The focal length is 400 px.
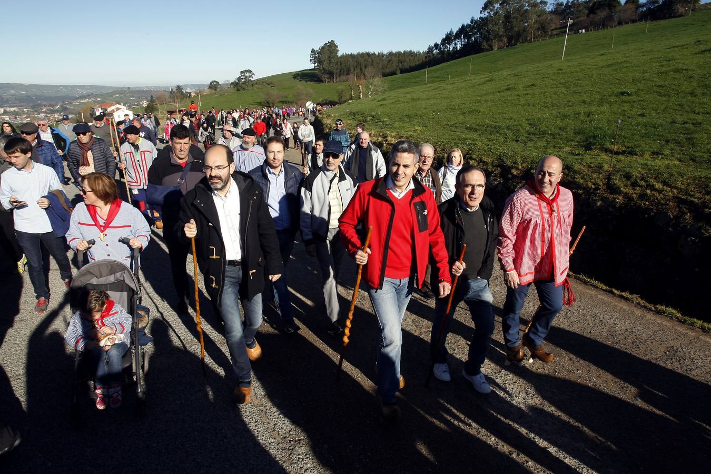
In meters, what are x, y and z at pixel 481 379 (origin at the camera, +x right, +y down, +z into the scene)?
(1.26, 1.43, 3.99)

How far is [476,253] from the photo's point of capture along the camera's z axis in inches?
149

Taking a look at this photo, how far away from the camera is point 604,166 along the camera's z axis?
7.79m

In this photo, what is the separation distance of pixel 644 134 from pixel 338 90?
208ft

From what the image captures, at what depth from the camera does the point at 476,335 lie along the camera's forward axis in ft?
12.7

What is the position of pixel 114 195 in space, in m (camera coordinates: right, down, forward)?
(-2.57, -0.44, 4.24)

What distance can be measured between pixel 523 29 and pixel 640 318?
8769 cm

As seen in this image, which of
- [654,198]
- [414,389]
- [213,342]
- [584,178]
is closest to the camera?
[414,389]

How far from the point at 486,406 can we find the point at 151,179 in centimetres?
475

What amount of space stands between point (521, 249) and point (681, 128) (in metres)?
10.1

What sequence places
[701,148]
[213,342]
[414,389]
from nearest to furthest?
[414,389]
[213,342]
[701,148]

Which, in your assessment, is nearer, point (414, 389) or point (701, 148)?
point (414, 389)

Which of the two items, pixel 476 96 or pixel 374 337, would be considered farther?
pixel 476 96

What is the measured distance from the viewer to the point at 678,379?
4109 millimetres

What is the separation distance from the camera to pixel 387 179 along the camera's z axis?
351cm

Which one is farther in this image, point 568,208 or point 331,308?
point 331,308

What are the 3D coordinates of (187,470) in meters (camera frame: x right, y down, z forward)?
(-1.31, 1.82, 3.10)

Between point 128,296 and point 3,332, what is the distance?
7.75 ft

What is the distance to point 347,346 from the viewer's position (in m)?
4.75

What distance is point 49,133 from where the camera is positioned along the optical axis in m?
13.8

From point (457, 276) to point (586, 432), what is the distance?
1.72m

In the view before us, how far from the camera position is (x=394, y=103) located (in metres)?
31.9

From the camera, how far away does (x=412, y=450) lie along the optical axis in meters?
3.28
